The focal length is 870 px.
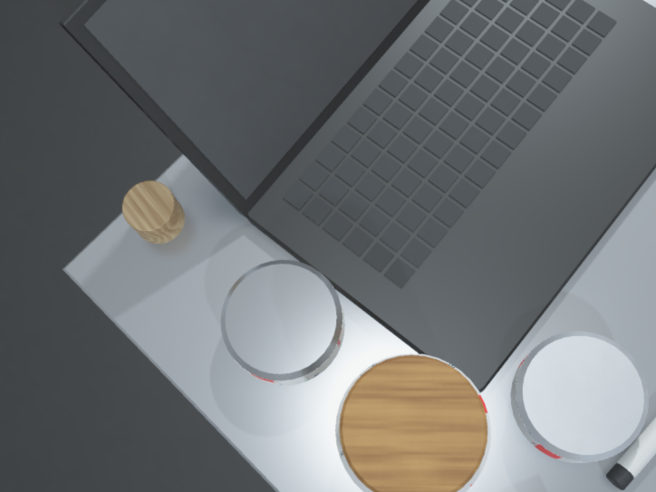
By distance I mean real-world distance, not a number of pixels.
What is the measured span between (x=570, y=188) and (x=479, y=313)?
11.4 cm

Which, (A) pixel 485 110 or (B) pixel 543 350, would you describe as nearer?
(B) pixel 543 350

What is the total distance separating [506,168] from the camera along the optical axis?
64.0 cm

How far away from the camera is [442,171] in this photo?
0.642 metres

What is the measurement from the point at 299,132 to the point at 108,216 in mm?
1001

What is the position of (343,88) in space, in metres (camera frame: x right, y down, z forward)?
(0.012, -0.119, 0.660)

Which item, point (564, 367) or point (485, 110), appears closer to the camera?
point (564, 367)

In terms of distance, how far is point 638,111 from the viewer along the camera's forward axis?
645 millimetres

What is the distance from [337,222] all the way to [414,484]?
22.2 centimetres

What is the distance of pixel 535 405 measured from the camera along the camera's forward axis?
57.0 centimetres

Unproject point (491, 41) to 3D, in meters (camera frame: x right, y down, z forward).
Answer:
(0.124, -0.156, 0.668)

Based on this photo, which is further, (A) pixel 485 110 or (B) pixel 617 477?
(A) pixel 485 110

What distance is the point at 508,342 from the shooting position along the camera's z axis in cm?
60.5

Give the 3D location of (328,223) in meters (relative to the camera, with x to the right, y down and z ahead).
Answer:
(0.000, -0.017, 0.638)

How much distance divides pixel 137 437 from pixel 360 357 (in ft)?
3.080

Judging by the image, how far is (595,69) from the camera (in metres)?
0.656

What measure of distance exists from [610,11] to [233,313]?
36.5 centimetres

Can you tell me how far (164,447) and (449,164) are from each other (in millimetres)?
972

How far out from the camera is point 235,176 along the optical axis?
0.626m

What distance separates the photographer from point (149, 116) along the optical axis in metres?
0.568

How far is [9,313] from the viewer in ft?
5.048
